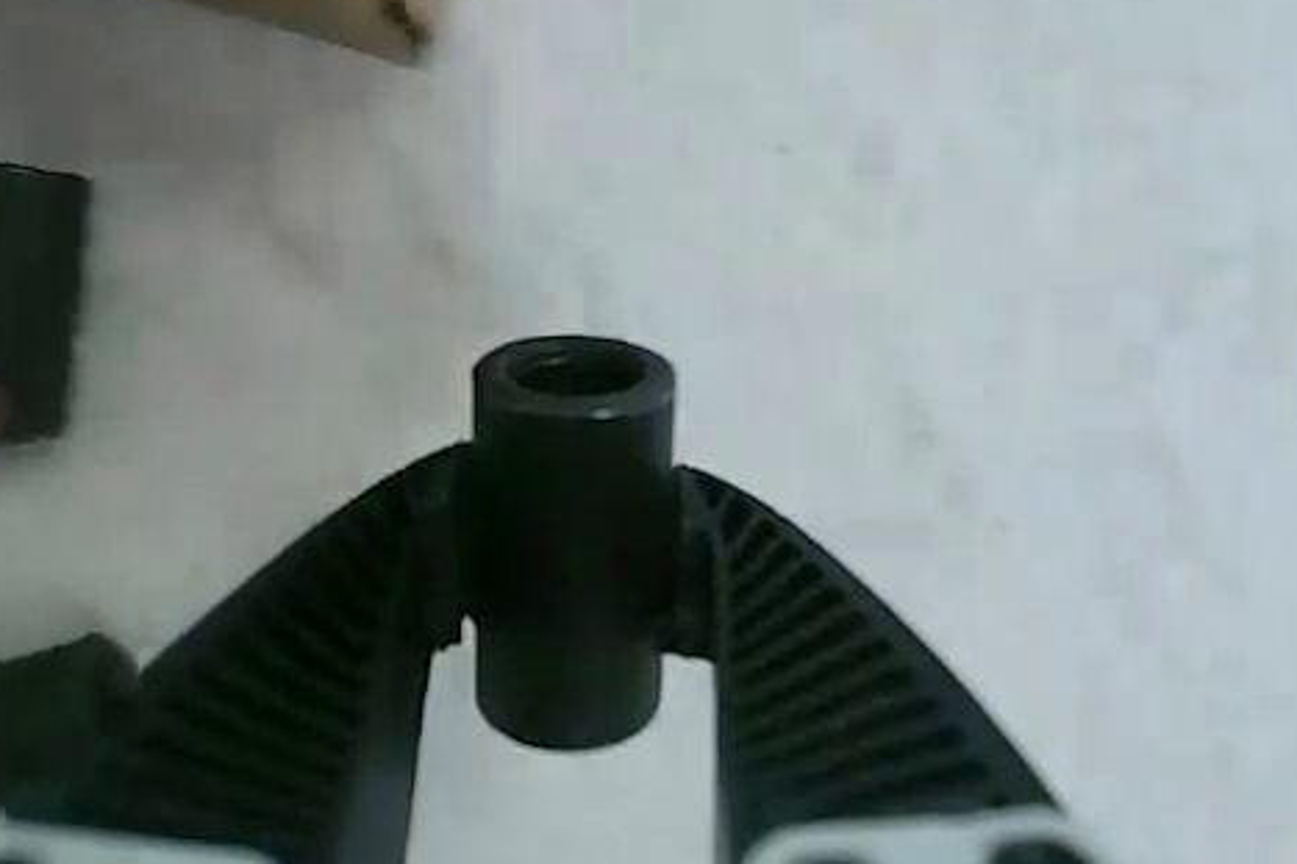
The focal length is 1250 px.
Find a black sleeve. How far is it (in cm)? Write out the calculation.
Location: (570, 587)
Edges: (572, 337), (572, 751)
Size in the image = 751 - 337 = 414 px
True size ≈ 4.0 cm
Depth = focal length * true size / size in the image = 1250 * 4.0 / 414 = 12.1 cm
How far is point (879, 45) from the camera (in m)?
0.166
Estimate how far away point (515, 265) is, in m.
0.167
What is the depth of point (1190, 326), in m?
0.167
